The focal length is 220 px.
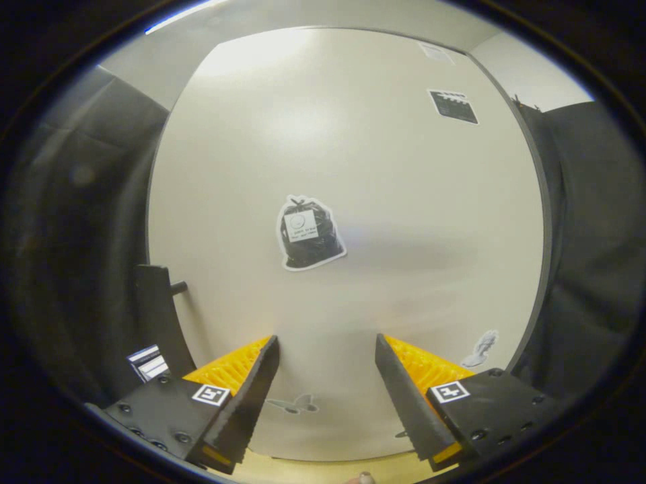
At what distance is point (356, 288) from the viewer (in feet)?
0.44

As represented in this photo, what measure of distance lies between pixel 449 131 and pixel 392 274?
0.451 ft

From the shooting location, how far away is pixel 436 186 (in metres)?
0.13

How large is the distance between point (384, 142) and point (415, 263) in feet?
0.32

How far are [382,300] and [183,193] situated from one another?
165mm

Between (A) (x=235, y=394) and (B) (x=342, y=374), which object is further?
(B) (x=342, y=374)

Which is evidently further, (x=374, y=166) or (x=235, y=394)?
(x=374, y=166)

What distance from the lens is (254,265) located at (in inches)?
5.30

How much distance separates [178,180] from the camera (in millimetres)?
137

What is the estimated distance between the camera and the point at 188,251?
0.446 feet

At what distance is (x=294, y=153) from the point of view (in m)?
0.13

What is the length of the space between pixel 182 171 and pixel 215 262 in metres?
0.09

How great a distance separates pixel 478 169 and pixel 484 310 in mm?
128

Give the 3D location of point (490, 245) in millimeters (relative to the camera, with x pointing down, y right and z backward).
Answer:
(2, 126, -132)

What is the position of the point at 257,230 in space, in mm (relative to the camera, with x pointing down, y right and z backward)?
(-9, -41, -135)

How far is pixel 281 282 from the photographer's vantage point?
0.13m

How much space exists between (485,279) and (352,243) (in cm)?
10.9

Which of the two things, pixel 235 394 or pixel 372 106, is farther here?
pixel 372 106

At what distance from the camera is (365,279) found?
0.13 meters

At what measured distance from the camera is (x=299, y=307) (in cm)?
13.4

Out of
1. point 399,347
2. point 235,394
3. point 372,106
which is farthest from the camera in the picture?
point 372,106

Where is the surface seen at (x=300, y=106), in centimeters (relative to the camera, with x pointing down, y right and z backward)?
(-11.6, -1.8, -13.5)

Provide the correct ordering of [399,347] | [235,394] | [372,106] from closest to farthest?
[235,394], [399,347], [372,106]
